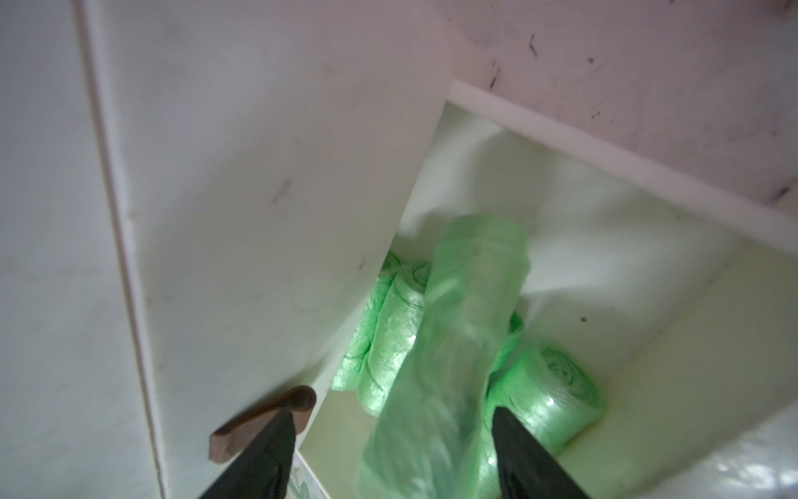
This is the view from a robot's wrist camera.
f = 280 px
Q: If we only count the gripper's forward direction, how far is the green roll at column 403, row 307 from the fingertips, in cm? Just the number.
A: 7.0
